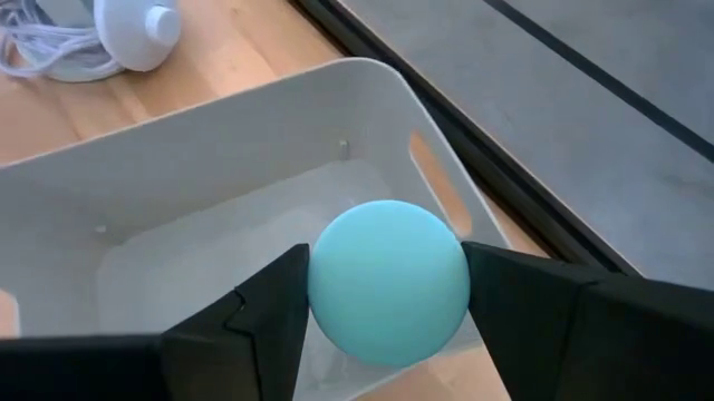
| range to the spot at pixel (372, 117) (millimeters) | 195 |
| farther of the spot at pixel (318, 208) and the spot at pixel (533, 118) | spot at pixel (533, 118) |
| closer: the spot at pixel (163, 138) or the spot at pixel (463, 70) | spot at pixel (163, 138) |
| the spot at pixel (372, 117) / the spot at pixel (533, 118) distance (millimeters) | 1273 |
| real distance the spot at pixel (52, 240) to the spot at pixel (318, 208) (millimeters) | 135 |
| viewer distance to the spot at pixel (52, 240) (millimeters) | 175 |
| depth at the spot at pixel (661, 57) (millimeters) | 1417 |
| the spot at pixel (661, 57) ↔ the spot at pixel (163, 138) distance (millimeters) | 1874 |
